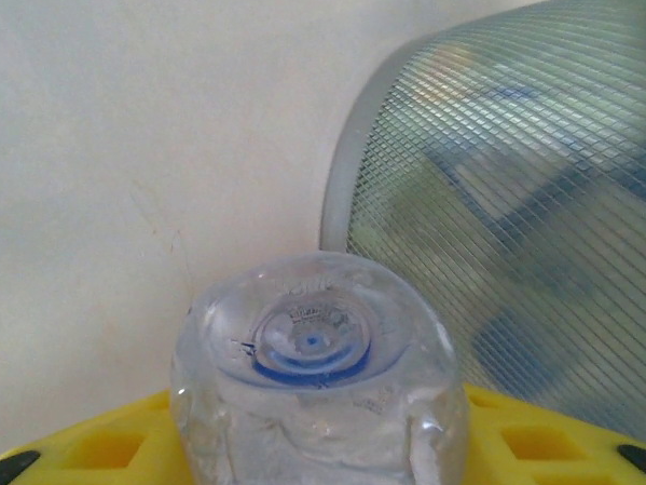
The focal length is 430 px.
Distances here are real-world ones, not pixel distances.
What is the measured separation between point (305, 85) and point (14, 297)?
0.413ft

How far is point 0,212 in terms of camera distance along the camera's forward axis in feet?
0.355

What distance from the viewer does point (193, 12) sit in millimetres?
136

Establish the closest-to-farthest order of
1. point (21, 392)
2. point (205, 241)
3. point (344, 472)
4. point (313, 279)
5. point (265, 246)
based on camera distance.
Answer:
point (344, 472) → point (313, 279) → point (21, 392) → point (205, 241) → point (265, 246)

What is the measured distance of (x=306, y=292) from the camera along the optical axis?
8.3 centimetres

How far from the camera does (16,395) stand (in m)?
0.117

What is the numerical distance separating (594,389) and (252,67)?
151mm

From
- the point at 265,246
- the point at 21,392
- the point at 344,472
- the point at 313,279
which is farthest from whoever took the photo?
the point at 265,246

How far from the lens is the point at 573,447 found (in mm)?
65

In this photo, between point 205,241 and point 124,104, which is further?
point 205,241

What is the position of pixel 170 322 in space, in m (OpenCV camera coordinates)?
(-0.054, 0.028, 0.148)

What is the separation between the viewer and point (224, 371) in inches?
2.68

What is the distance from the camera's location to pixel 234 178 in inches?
6.19

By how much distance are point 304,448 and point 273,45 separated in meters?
0.144

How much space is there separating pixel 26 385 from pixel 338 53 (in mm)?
166

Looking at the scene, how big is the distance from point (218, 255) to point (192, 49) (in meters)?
0.071

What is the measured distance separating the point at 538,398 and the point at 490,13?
0.803ft

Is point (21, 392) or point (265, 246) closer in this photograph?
point (21, 392)

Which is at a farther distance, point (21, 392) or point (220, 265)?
point (220, 265)

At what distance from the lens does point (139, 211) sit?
0.440 ft

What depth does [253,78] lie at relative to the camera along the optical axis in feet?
0.511

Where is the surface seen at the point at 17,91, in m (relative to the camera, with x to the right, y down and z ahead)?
(-0.078, -0.039, 0.107)

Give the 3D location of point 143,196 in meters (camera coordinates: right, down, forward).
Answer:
(-0.057, -0.015, 0.134)
